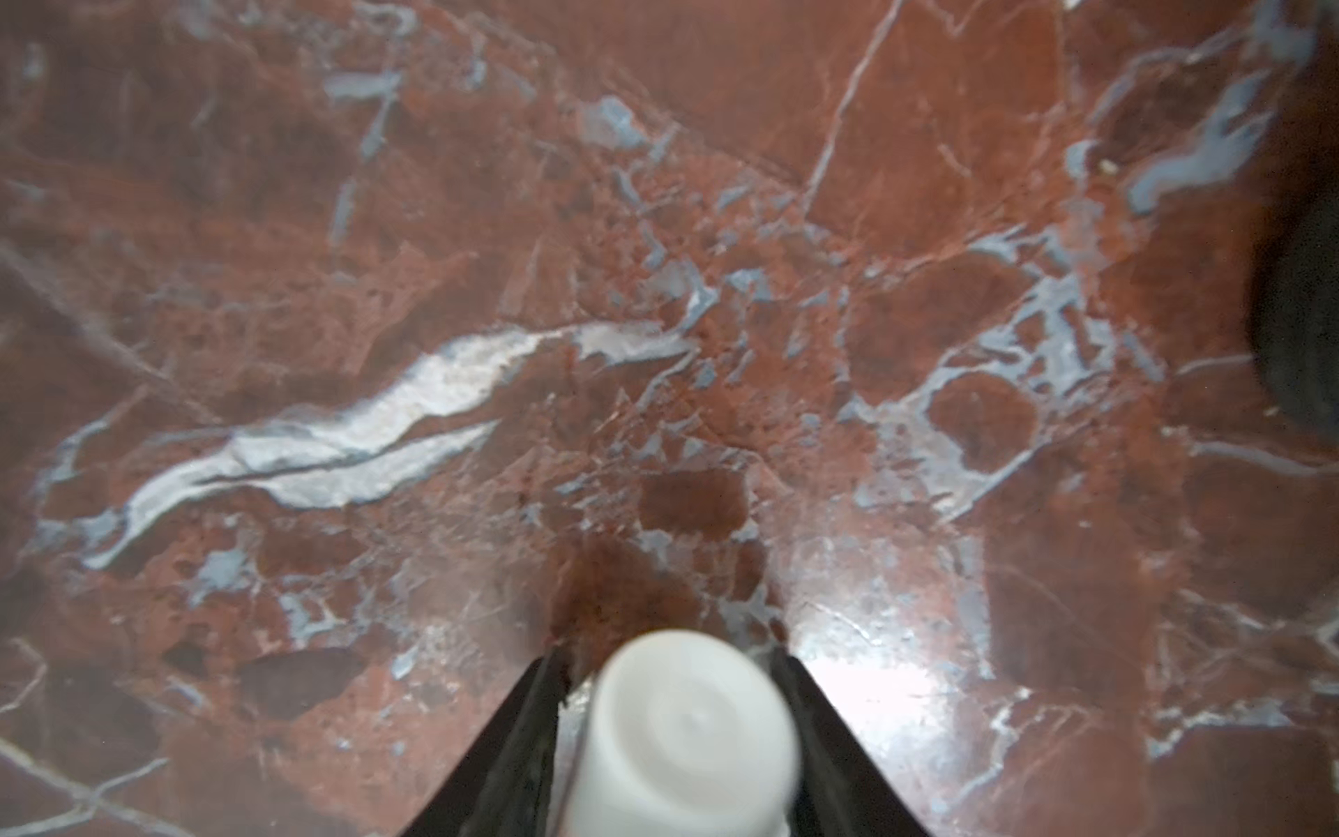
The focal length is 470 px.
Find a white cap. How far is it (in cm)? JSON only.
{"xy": [690, 754], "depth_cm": 7.0}
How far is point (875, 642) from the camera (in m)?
0.10
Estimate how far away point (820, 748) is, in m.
0.07
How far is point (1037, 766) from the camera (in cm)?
10.1
